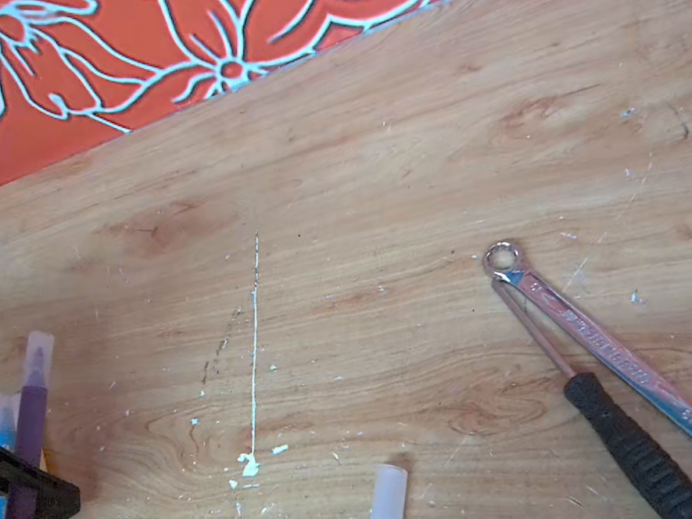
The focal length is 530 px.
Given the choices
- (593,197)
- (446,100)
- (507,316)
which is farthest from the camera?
(446,100)

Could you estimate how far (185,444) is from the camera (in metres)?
0.323

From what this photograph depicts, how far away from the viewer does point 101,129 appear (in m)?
0.632

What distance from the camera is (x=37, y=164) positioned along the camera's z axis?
67.9 cm

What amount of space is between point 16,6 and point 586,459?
61.0 cm

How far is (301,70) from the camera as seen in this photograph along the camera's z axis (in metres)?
0.509

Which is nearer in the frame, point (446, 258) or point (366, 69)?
point (446, 258)

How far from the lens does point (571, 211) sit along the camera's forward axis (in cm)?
30.7

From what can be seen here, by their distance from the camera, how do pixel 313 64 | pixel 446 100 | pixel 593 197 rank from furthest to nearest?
pixel 313 64, pixel 446 100, pixel 593 197

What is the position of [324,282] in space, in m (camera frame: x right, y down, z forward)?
(-0.015, 0.016, 0.352)

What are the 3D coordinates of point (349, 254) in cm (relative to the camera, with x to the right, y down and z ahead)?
(0.1, -0.1, 35.8)

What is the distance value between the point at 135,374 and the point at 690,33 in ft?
1.373

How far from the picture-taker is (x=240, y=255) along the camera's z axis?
1.321 feet

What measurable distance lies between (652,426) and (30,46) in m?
0.631

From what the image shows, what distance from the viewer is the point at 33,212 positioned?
1.936ft

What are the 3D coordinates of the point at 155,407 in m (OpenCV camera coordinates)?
(-0.134, 0.098, 0.352)

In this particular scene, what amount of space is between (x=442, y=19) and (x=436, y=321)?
0.267 m

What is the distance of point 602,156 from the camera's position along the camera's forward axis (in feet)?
1.049

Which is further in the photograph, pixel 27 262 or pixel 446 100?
pixel 27 262

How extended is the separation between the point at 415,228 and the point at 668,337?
0.501 feet

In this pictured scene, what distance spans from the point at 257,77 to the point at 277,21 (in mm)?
61

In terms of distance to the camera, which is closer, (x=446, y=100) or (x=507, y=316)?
(x=507, y=316)

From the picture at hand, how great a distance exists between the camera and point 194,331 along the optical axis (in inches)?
14.87
